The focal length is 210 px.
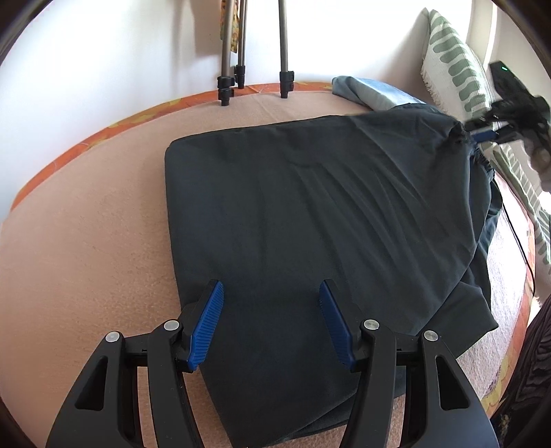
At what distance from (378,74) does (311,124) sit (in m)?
0.518

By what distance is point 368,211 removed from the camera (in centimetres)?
16.0

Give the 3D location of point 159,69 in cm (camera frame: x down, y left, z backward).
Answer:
(-28.8, 20.4, -26.0)

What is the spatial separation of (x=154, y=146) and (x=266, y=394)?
0.267 m

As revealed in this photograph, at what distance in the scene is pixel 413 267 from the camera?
0.138 metres

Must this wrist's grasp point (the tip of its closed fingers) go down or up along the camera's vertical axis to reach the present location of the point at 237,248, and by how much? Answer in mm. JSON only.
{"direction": "up", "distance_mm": 22}

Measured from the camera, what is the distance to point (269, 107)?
286 millimetres

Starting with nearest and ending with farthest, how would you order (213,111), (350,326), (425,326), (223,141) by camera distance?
1. (350,326)
2. (425,326)
3. (223,141)
4. (213,111)

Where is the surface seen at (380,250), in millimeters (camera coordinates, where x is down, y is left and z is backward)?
(15, -80, -142)

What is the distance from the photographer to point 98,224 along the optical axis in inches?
5.79

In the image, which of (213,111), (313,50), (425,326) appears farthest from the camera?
(313,50)

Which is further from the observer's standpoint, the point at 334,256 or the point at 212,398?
the point at 334,256

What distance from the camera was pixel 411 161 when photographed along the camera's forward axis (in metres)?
0.214

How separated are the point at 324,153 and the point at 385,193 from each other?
7.1cm

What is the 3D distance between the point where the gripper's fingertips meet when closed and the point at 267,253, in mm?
21

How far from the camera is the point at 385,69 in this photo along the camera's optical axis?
459 mm

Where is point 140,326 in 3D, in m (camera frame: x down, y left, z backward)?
(0.062, 0.084, -0.105)

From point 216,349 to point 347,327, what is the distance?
0.074 meters

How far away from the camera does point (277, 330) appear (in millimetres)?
114

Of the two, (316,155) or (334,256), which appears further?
(316,155)

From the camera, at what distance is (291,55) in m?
0.350

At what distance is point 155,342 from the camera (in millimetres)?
64

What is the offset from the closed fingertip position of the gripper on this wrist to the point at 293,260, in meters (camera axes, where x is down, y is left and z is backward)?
(-0.015, -0.014, -0.005)

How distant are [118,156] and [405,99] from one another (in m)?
0.556

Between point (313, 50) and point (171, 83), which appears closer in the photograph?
point (171, 83)

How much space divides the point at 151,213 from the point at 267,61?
401mm

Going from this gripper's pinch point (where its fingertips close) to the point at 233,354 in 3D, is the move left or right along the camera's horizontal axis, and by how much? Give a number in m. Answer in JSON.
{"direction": "left", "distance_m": 0.022}
